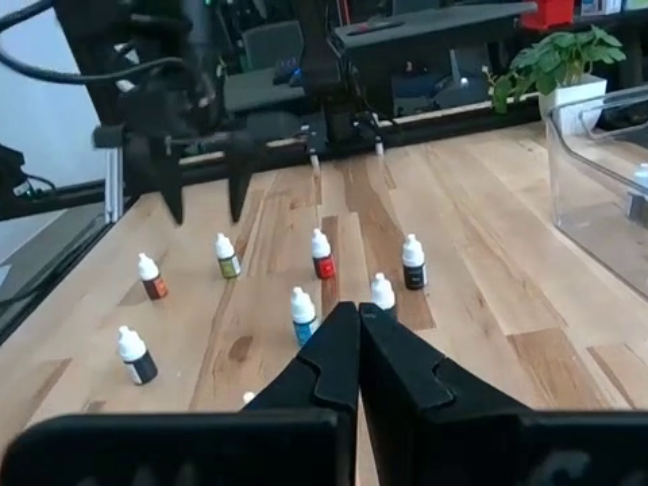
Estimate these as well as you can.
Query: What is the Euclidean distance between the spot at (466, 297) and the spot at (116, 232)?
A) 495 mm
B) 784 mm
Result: A
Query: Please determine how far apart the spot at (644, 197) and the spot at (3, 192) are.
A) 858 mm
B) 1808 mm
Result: A
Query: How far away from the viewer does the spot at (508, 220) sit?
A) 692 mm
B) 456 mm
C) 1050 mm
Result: B
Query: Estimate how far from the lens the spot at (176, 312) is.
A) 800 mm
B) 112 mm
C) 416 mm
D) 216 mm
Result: C
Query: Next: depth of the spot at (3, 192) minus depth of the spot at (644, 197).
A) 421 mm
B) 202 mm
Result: A
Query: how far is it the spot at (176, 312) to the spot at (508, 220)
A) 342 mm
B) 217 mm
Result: A
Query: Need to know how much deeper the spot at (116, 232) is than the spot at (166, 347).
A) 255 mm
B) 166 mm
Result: A
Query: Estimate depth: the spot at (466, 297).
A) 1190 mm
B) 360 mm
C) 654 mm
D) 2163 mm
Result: B
